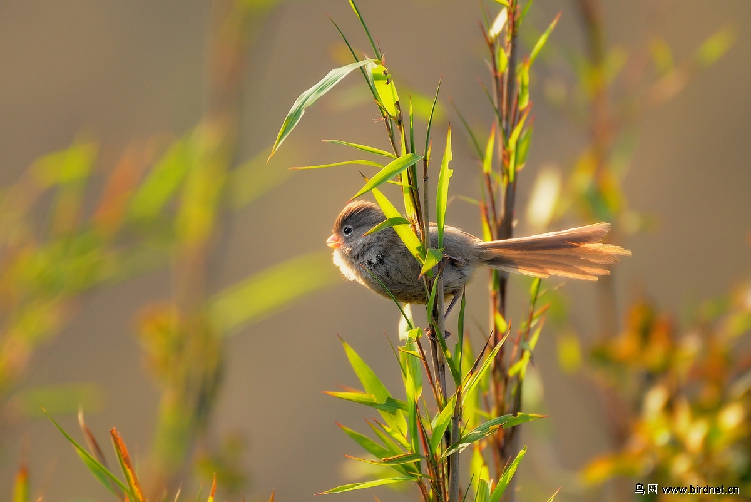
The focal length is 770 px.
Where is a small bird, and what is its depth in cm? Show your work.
Pixel: (461, 255)
Edges: (335, 253), (628, 255)
Span in the image = sqrt((628 - 335)^2 + (255 - 253)^2) = 293 px
Actual span: about 11.6 cm
Distance from the camera = focal length * actual span / span in the image = 770 * 11.6 / 293 = 30.5 cm
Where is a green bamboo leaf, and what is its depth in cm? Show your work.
Pixel: (270, 291)
Edges: (211, 318), (330, 259)
Span in the image = sqrt((330 - 211)^2 + (318 - 259)^2) = 133 px
Actual span: about 7.0 cm
Distance from the camera = focal length * actual span / span in the image = 770 * 7.0 / 133 = 40.5 cm
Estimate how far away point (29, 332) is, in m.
0.375
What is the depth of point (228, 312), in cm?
41.7
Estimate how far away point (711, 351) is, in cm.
37.9
